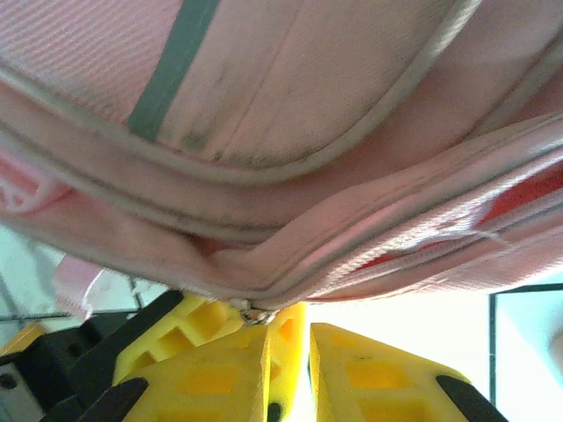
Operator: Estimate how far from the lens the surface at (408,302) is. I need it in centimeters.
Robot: 18.2
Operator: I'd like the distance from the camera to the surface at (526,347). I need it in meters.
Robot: 0.178
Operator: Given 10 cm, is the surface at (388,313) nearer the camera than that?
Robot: no
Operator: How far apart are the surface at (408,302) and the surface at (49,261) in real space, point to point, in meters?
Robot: 0.216
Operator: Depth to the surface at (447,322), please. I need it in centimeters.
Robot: 18.2
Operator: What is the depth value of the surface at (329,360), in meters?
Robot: 0.069
